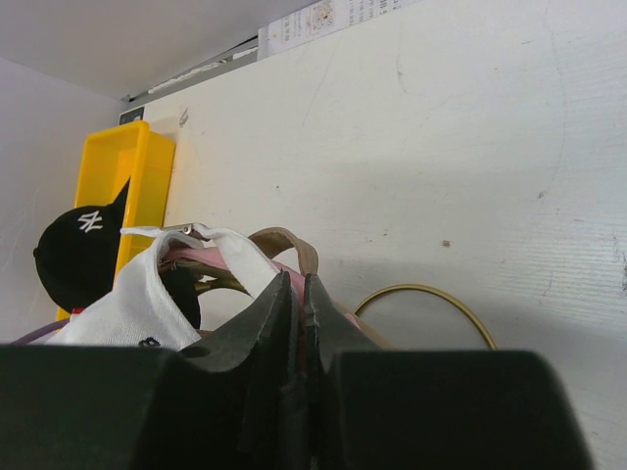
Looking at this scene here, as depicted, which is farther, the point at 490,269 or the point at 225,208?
the point at 225,208

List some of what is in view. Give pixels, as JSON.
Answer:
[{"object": "tan strap", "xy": [289, 243]}]

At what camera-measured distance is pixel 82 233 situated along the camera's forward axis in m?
0.608

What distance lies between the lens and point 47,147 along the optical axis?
0.730 meters

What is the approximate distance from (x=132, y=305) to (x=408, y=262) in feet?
0.720

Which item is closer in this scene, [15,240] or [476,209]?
[476,209]

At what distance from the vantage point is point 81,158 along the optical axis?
28.05 inches

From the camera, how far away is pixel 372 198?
1.151ft

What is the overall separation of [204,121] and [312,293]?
508 millimetres

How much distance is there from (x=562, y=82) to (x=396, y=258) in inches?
6.79

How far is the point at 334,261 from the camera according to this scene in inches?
14.59

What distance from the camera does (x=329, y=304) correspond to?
111 millimetres

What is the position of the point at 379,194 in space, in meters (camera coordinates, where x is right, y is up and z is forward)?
(0.059, 0.042, 0.347)

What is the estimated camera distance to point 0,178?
0.681 m

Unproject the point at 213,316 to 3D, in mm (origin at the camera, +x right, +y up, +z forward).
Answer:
(-130, -98, 493)

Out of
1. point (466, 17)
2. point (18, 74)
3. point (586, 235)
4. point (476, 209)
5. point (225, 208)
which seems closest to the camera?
point (586, 235)

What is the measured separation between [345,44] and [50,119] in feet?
2.081

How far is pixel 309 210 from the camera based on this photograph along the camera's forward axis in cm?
40.1
